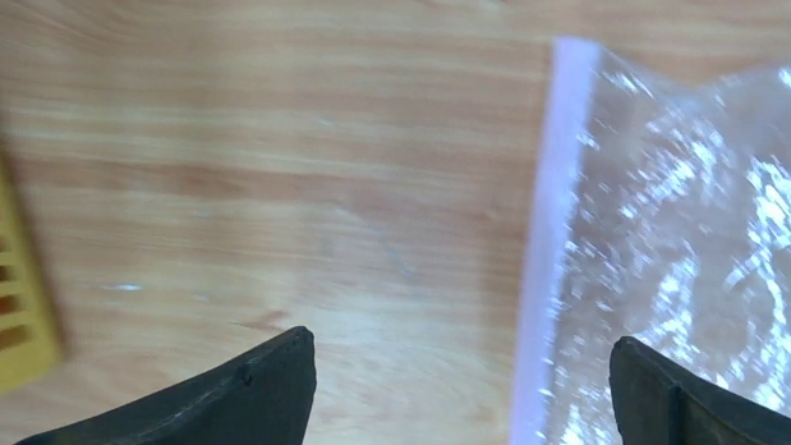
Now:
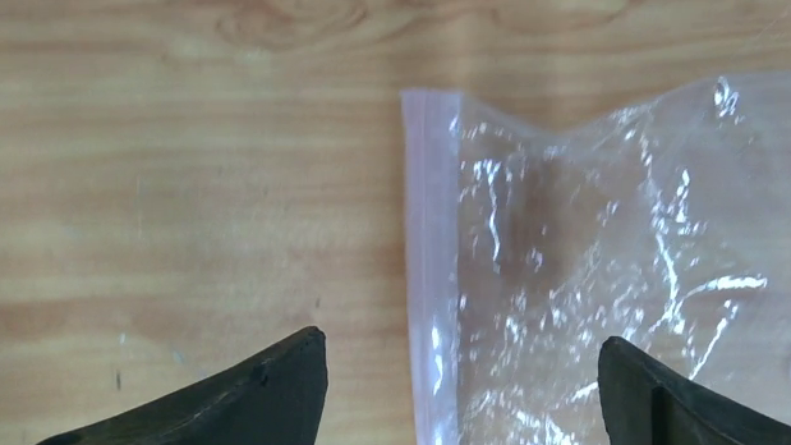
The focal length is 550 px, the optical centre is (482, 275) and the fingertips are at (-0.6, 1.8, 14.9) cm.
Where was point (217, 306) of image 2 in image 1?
[417, 195]
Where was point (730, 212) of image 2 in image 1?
out of view
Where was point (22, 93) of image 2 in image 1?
[324, 19]
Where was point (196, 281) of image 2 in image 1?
[405, 173]
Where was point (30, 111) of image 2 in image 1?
[325, 32]
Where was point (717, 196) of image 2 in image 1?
out of view
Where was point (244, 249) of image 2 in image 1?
[448, 152]
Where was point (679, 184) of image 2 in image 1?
[773, 149]
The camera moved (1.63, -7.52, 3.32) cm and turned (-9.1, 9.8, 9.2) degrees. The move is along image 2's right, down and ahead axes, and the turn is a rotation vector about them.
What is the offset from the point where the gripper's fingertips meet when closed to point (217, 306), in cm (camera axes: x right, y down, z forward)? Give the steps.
Match in image 1: (417, 195)
Lens distortion: small
Without the rotation = (417, 195) rotated by (9.1, -9.8, -9.2) degrees = (294, 119)
Disparity in y = 119 - 306 = -187 px
Pixels from centre = 119 - 275 = -156 px
Depth = (focal length · move down - pixels from centre · move ahead) / disparity = (550 · (-7.52) - (-156) · 3.32) / (-187) = (-4136 - (-517.92)) / (-187) = -3618.08 / (-187) = 19.3 cm
Right of the camera = (x - centre x) · depth / focal length = (217 - 482) · 19.3 / 550 = -9.3 cm
Down from the camera = (y - centre y) · depth / focal length = (306 - 275) · 19.3 / 550 = 1.1 cm
From the fingertips = (right, down, depth) - fingertips = (-9.3, 1.1, 19.3) - (-0.6, 1.8, 14.9) = (-8.7, -0.7, 4.4) cm
Between the fingers? no
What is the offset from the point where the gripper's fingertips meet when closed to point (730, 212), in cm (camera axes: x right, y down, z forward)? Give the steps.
Match in image 1: out of view, so can't triangulate
Depth ≈ 19.8 cm
Right of the camera = (x - centre x) · depth / focal length = (730 - 482) · 19.8 / 550 = 8.9 cm
Down from the camera = (y - centre y) · depth / focal length = (212 - 275) · 19.8 / 550 = -2.3 cm
From the fingertips = (right, down, depth) - fingertips = (8.9, -2.3, 19.8) - (-0.6, 1.8, 14.9) = (9.5, -4.1, 4.9) cm
Between the fingers? no
